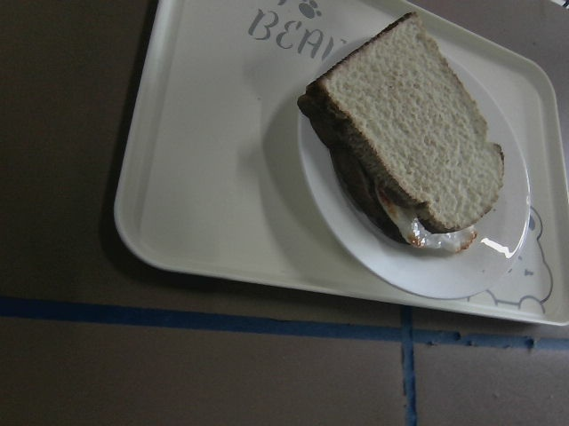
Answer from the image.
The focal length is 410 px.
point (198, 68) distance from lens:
26.8 cm.
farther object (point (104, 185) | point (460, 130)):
Point (460, 130).
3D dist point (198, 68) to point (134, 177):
8.6 cm.
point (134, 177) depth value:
23.3 cm.
